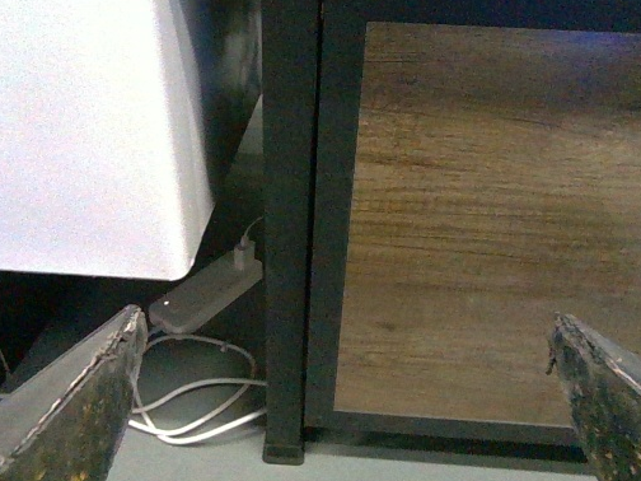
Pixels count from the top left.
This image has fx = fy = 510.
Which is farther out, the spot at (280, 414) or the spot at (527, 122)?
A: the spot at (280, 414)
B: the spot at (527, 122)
A
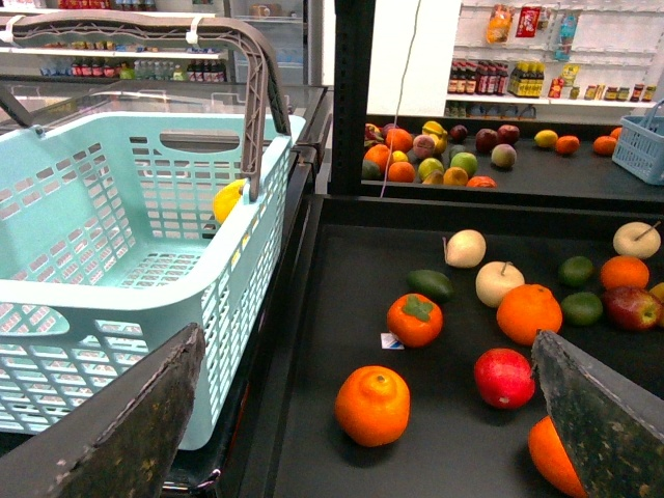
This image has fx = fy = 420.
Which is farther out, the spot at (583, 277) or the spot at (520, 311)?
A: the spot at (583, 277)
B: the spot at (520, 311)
A
